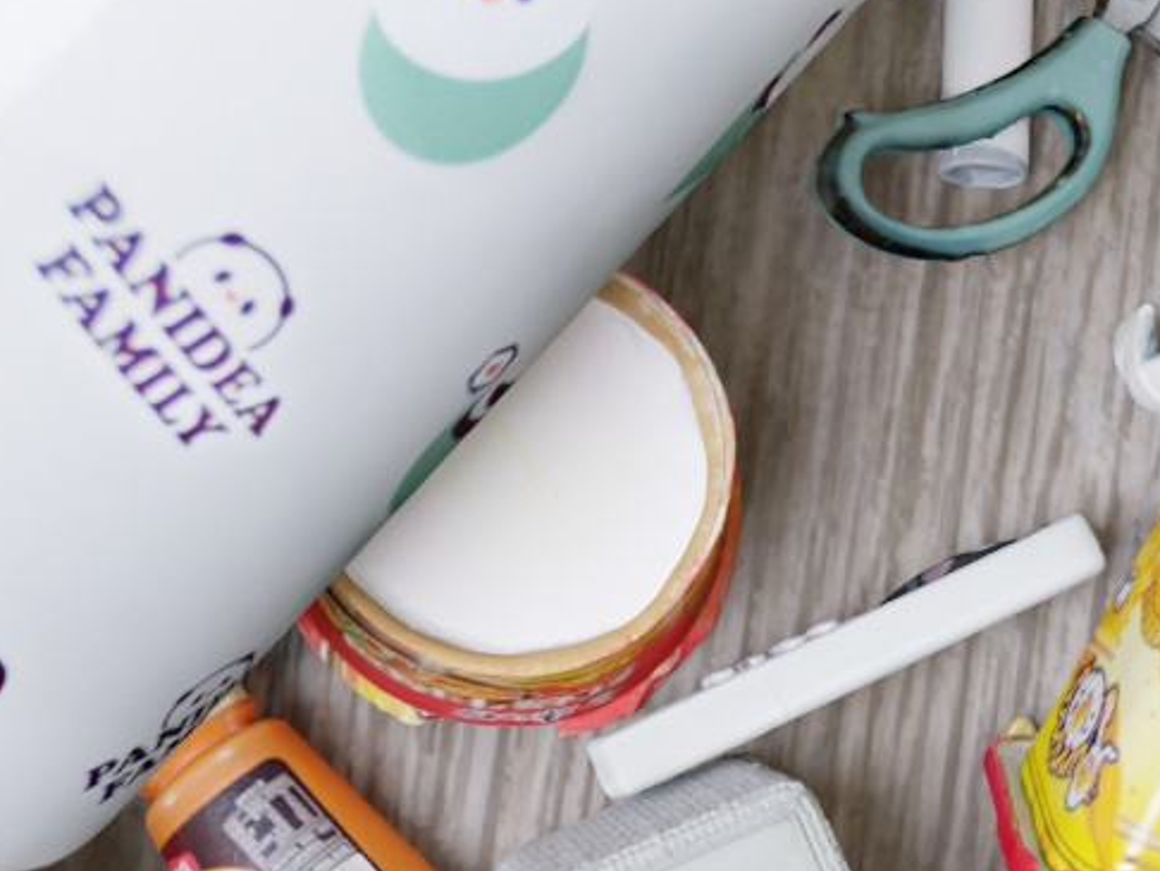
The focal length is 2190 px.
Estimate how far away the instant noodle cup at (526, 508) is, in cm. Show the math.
Edge pixels: (700, 340), (369, 703)
Actual span ≈ 13.1 cm
Apparent span = √((700 - 369)² + (703 - 340)²) = 491 px
Depth = focal length · actual span / apparent span = 2190 · 13.1 / 491 = 58.4 cm
